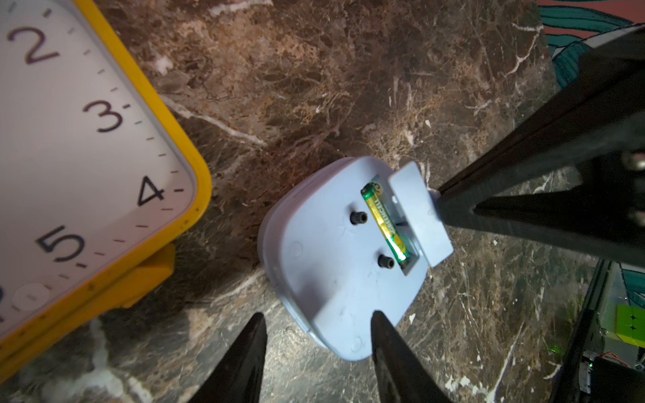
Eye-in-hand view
Vertical direction in the photo, the alarm located at (335,278) to the loose cover located at (419,212): up.
In the image, the sideways direction toward the loose cover located at (419,212) for the gripper is right.
As viewed by the camera, the battery located at (384,219) sits, relative to the gripper fingers, on the right.
